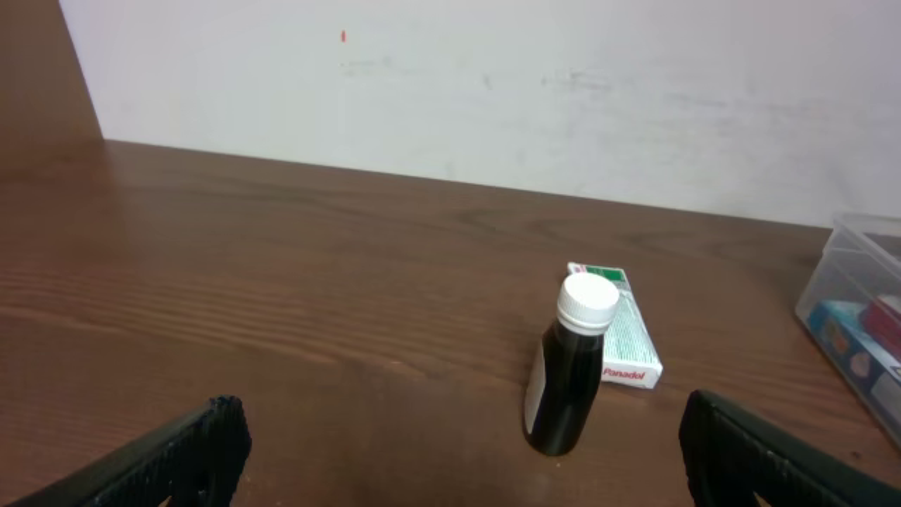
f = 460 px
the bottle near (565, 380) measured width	3.5 cm
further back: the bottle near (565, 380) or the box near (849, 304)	the box
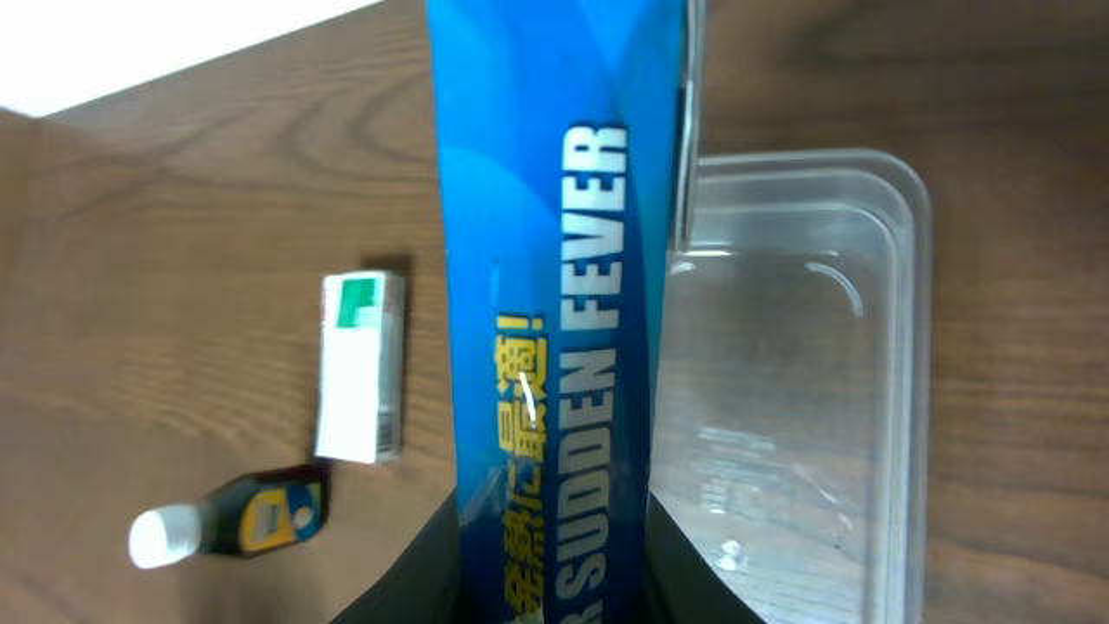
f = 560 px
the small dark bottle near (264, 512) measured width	4.2 cm
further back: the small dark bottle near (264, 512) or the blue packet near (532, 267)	the small dark bottle
